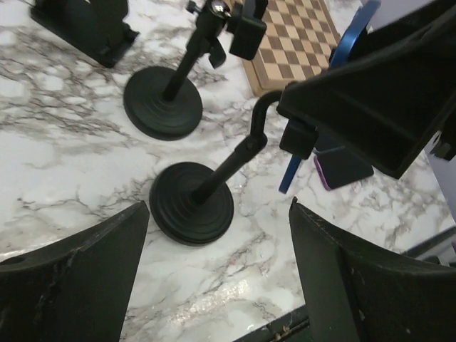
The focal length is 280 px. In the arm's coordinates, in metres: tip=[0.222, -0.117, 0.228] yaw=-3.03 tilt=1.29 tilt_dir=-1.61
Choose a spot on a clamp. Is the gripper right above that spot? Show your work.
Clamp: pixel (299, 137)
Spot straight below the gripper: (138, 250)
Offset right in the picture ≈ 0.057 m
Offset up in the picture ≈ 0.056 m
Picture right, in the arm's axes = (cos(yaw), sin(yaw)) = (cos(-3.03), sin(-3.03)) = (-0.994, -0.111)
Picture up, in the arm's axes = (-sin(yaw), cos(yaw)) = (0.111, -0.994)
Move = offset right × picture right + offset up × picture up = 0.057 × (-0.994, -0.111) + 0.056 × (0.111, -0.994) = (-0.050, -0.062) m
Target = tip + move = (0.222, -0.117) + (-0.050, -0.062) = (0.172, -0.179) m
Distance to move = √((-0.050)² + (-0.062)²) = 0.080 m
Lined up (within 0.02 m)? 0.080 ≥ 0.02, so no
